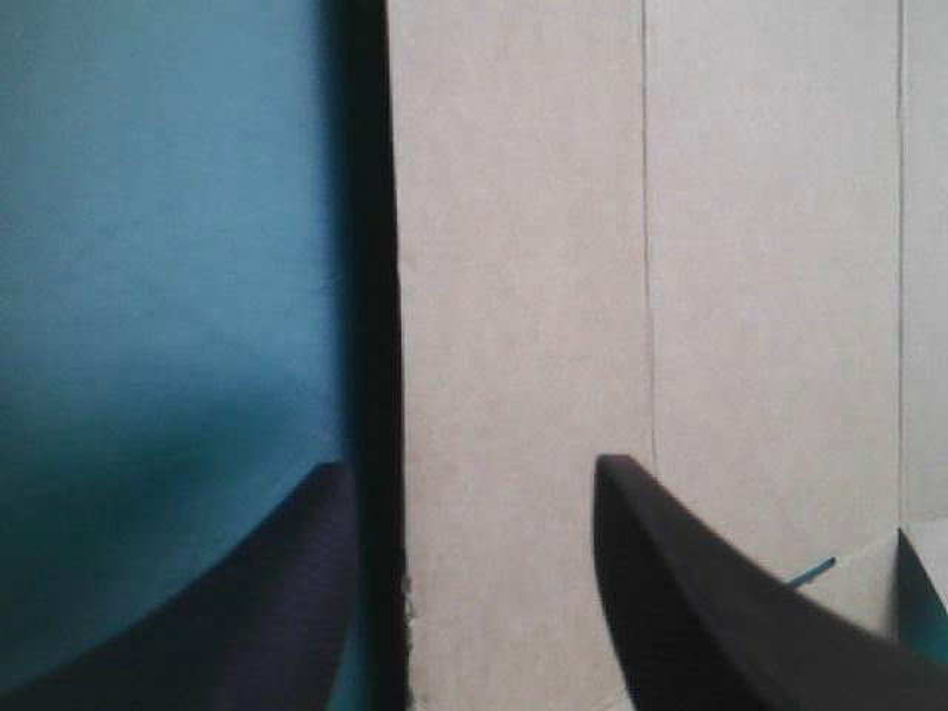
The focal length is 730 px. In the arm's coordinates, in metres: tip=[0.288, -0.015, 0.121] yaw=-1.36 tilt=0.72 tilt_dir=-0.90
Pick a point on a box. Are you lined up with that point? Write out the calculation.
Box: pixel (519, 298)
Spot straight below the gripper: (348, 462)
Offset right in the image ≈ 0.046 m
Offset up in the image ≈ 0.032 m
Image right, in the arm's axes = (cos(yaw), sin(yaw)) = (cos(-1.36), sin(-1.36)) = (0.209, -0.978)
Image up, in the arm's axes = (-sin(yaw), cos(yaw)) = (0.978, 0.209)
Move = offset right * image right + offset up * image up = 0.046 * (0.209, -0.978) + 0.032 * (0.978, 0.209) = (0.041, -0.038) m
New position = tip + move = (0.288, -0.015) + (0.041, -0.038) = (0.329, -0.053) m
Length of the move = sqrt(0.041^2 + (-0.038)^2) = 0.056 m
Lined up (within 0.02 m)? 0.056 >= 0.02, so no
